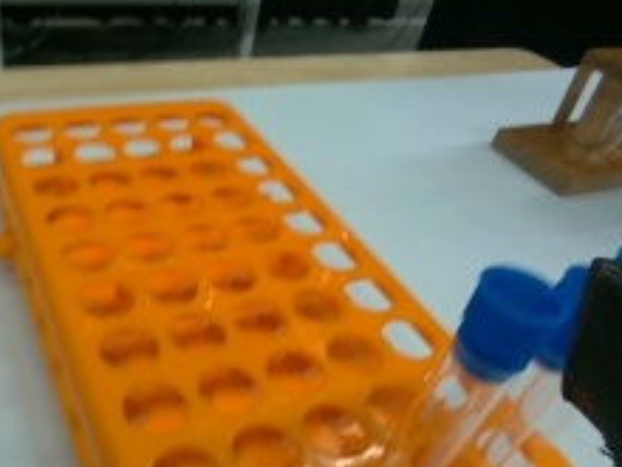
**Straight-line distance, point [340, 9] to point [612, 360]?
Options: 276 cm | 710 cm | 442 cm**
276 cm

**When you look at this picture and think about how far things are from the camera, which would you say is nearer, point [340, 9] or point [40, 304]?
Options: point [340, 9] | point [40, 304]**
point [40, 304]

**distance from camera to point [408, 38]?
Options: 148 cm | 276 cm**
276 cm

**Which of point [326, 157] and point [69, 292] is the camera farther from?
Options: point [69, 292] | point [326, 157]**
point [326, 157]

**Seen from the camera, which is farther off, point [612, 360] or point [15, 295]?
Options: point [612, 360] | point [15, 295]**
point [15, 295]

**Work out how far point [326, 157] is from point [408, 38].
Options: 143 cm | 771 cm | 251 cm | 440 cm**
251 cm

